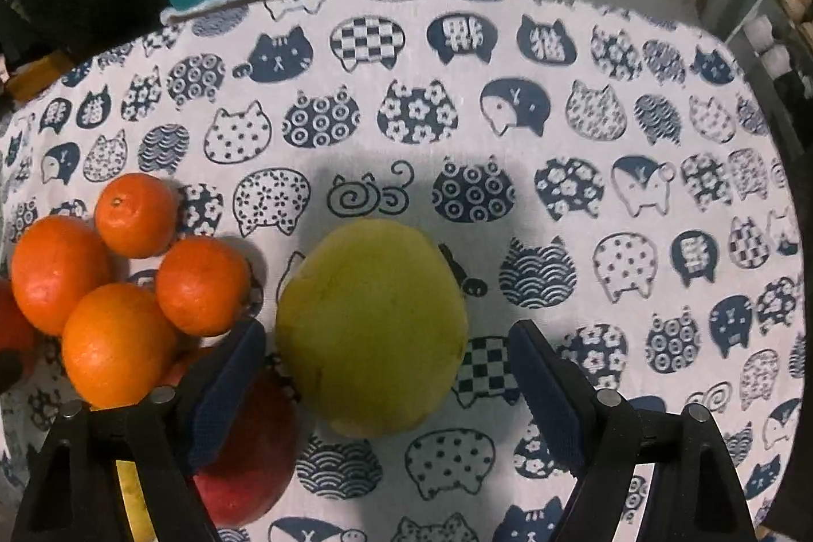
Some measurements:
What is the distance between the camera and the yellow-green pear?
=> ~10.1 centimeters.
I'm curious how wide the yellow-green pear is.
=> ~6.5 centimeters.
